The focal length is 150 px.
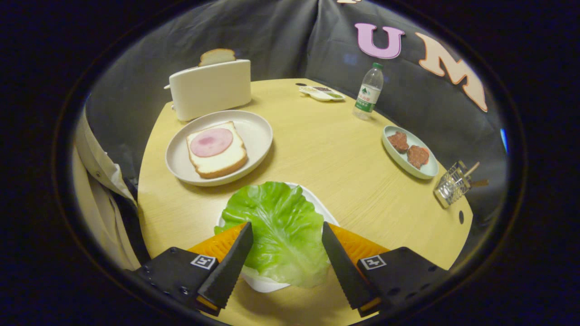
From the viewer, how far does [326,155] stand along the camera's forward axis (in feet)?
0.972

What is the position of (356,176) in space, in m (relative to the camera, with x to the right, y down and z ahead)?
(0.120, 0.017, 0.268)

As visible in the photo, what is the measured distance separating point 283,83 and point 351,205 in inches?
26.08

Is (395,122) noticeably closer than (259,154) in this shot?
No

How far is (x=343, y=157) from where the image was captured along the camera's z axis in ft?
0.975

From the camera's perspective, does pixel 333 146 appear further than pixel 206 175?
Yes

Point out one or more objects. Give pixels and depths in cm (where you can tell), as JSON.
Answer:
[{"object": "green lettuce leaf", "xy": [277, 213]}, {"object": "white toaster", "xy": [210, 88], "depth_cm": 27.3}, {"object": "pale round plate", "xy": [256, 129], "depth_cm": 29.7}, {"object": "water bottle", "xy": [369, 90]}, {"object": "wire basket", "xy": [453, 184]}, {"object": "small flat tray", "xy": [322, 93], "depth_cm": 49.9}]

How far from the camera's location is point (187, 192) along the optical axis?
19.4 centimetres

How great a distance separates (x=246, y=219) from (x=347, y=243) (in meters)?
0.106

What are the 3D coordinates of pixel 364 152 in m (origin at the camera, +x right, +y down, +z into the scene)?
(0.166, -0.044, 0.319)

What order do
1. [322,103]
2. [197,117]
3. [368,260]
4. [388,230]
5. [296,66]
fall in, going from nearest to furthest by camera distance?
[368,260] < [388,230] < [197,117] < [322,103] < [296,66]

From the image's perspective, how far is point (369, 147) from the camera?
0.332m

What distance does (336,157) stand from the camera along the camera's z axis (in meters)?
0.296

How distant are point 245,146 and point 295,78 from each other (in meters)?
0.804

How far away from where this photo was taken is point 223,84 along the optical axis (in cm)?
28.7

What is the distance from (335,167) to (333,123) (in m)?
0.178

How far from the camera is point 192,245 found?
0.140m

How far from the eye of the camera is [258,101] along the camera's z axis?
0.428 meters
